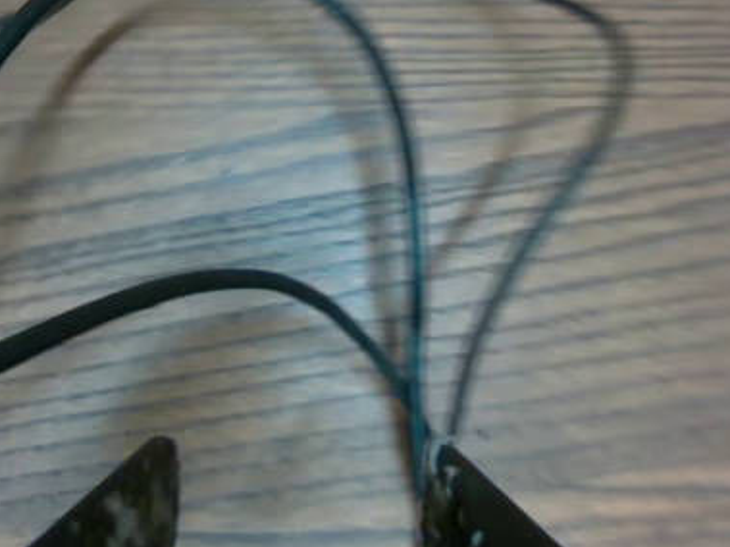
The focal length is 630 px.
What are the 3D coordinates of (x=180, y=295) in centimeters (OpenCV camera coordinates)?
(-5.6, 0.7, 18.4)

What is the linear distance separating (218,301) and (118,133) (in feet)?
0.198

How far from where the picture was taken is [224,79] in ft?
0.633

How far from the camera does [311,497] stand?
18.5 centimetres

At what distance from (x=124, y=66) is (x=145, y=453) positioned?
144mm

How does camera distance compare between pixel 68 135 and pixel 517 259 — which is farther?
pixel 517 259

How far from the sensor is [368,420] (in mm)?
190

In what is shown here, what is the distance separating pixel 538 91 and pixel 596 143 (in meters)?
0.026

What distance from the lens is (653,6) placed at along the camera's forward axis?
0.223 metres

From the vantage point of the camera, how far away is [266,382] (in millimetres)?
186

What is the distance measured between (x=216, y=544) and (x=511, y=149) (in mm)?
152

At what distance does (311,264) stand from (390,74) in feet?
0.223

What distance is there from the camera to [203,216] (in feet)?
0.615

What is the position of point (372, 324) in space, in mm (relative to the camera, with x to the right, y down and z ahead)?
(2, 16, 193)

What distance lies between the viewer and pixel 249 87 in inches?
7.64

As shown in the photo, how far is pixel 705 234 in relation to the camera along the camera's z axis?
0.217m

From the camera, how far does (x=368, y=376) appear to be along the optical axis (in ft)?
0.629

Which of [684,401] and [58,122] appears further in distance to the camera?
[684,401]

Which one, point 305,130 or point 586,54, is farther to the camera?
point 586,54

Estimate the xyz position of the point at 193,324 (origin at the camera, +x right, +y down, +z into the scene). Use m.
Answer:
(-0.051, 0.015, 0.184)
